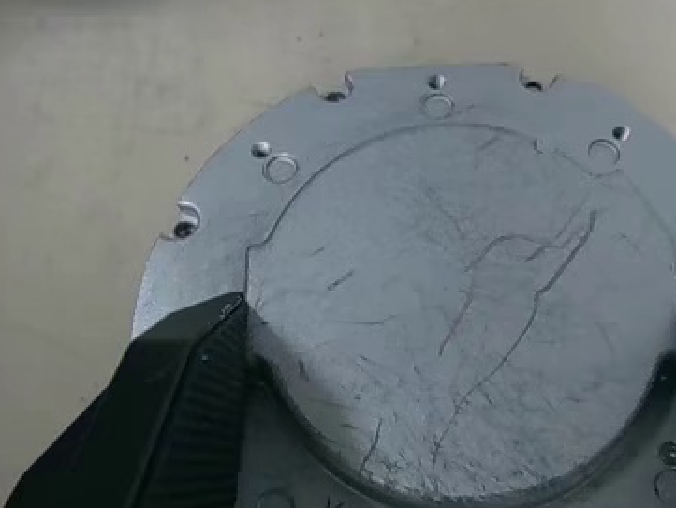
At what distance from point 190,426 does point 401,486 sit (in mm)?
28

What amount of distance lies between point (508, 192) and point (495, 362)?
2.4cm

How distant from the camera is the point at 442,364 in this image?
93mm

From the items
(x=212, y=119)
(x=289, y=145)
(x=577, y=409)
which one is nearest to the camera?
(x=577, y=409)

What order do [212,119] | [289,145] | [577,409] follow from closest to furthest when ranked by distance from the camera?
[577,409]
[289,145]
[212,119]

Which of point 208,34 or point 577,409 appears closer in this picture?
point 577,409

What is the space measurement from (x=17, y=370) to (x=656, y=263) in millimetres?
105

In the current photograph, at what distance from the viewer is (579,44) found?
6.04 inches

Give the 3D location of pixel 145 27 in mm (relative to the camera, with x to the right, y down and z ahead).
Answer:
(-41, -48, 159)

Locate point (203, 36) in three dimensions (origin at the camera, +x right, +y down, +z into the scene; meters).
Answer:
(-0.028, -0.046, 0.157)

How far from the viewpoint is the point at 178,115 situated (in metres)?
0.149

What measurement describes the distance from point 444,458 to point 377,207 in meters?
0.035

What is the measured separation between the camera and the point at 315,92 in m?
0.119

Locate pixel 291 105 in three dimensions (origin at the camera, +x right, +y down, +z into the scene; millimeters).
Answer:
(-7, -24, 118)

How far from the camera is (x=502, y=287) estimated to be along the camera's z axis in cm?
9.6

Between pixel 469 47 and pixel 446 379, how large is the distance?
87 millimetres

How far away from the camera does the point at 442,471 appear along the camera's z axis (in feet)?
0.288

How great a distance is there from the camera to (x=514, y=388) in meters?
0.091

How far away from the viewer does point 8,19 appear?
0.161 meters

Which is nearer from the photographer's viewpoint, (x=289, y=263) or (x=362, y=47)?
(x=289, y=263)

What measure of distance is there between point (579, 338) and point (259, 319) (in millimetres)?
41

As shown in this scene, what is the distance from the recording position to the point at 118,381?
74 mm

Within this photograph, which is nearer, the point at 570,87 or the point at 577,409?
the point at 577,409
